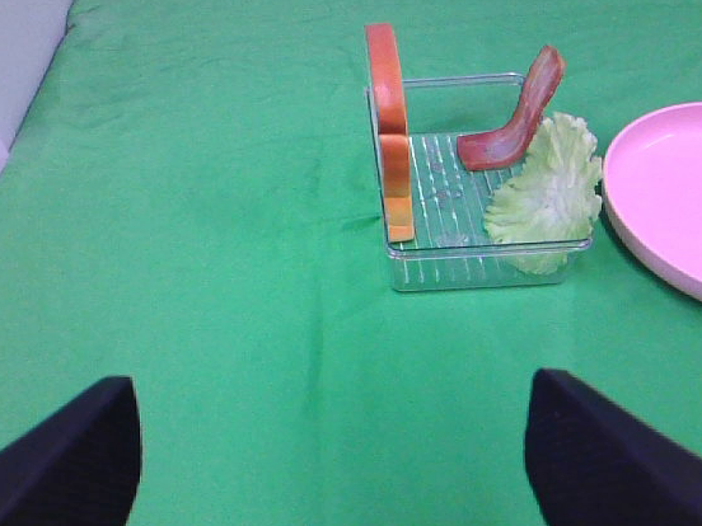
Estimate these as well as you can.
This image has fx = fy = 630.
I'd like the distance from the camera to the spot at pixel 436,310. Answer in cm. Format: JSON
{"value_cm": 43.4}
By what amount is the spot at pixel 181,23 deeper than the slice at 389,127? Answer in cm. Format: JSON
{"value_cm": 28.2}
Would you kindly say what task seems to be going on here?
A robot or hand-held gripper seems to be handling toy food items in or around a small wire rack.
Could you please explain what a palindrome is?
A palindrome is a word or phrase that reads the same forwards and backwards, such as "level".
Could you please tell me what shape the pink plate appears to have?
Round, partly out of view
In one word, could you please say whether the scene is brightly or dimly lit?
Brightly
